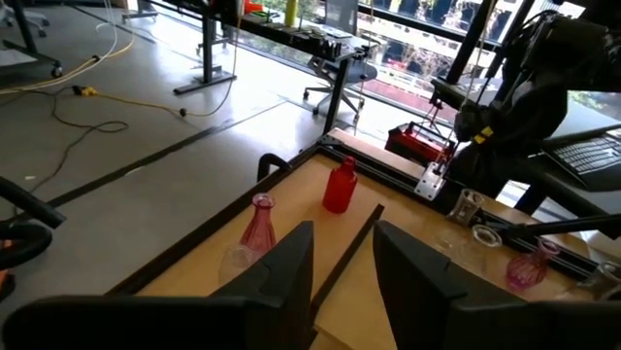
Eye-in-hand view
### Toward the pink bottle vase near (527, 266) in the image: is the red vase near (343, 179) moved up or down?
down

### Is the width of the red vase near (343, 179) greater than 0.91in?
yes

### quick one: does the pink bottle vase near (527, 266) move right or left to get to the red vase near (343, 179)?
left

